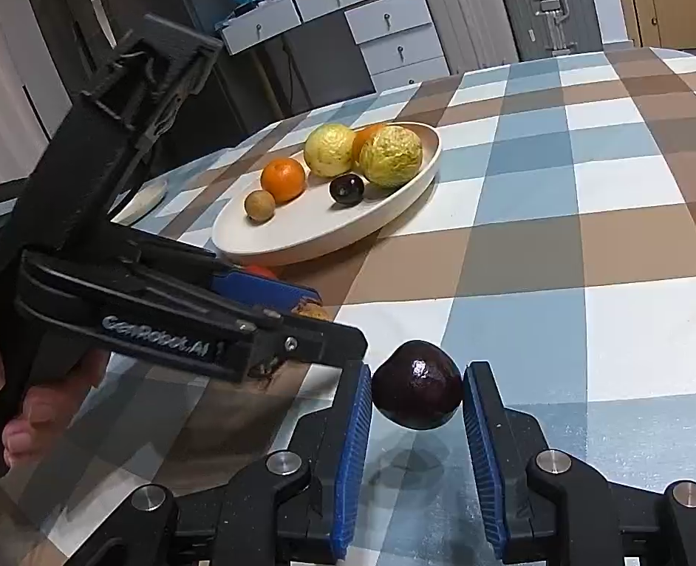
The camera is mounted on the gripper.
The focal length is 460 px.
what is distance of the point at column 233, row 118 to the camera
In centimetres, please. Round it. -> Around 236 cm
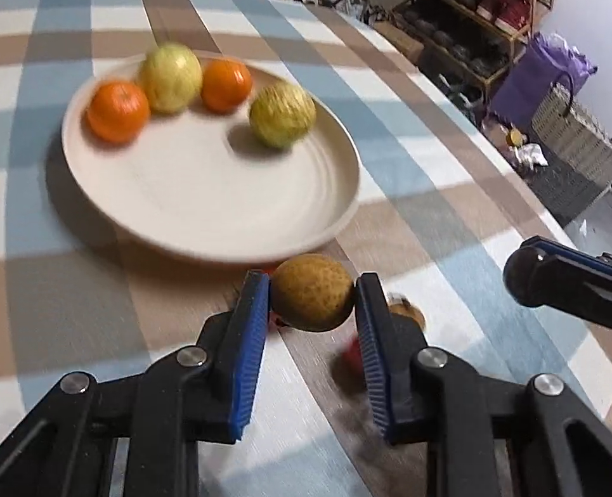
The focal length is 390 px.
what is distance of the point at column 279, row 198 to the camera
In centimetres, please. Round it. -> Around 29 cm
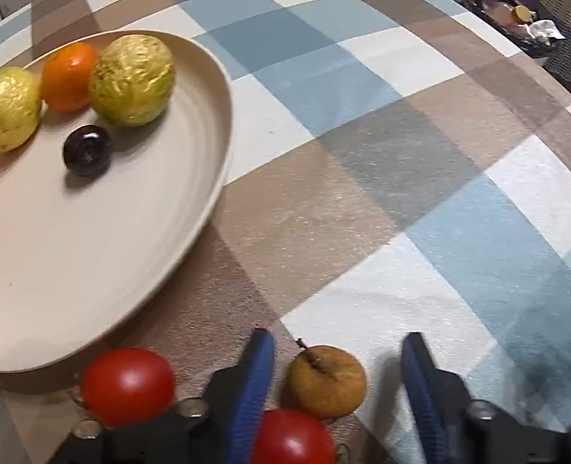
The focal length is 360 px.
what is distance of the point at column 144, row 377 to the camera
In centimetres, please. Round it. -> Around 12 cm
